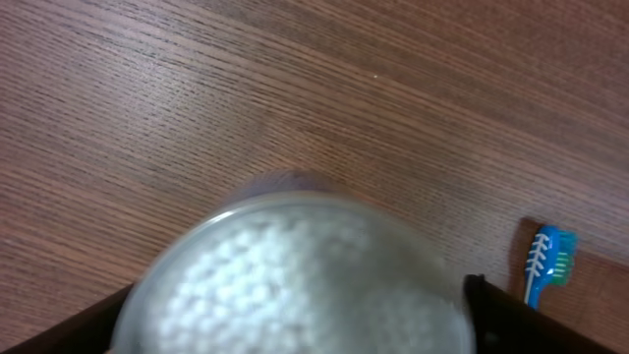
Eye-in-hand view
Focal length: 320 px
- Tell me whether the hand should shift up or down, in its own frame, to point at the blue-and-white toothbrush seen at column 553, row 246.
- down
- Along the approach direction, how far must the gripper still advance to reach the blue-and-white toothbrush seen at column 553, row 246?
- approx. 58 millimetres
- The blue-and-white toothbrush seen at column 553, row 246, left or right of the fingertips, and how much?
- right 121 millimetres
